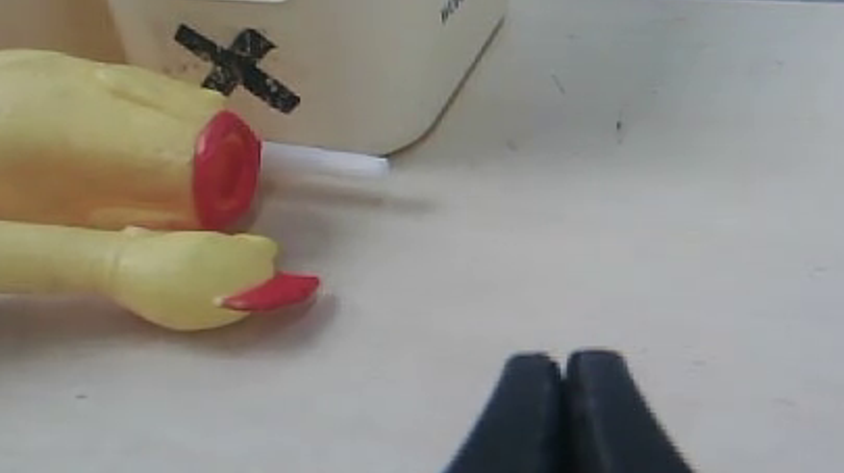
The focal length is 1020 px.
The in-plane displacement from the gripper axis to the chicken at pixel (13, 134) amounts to 21.4 centimeters to the left and 6.5 centimeters down.
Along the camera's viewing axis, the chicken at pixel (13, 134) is 41.0 centimeters out.
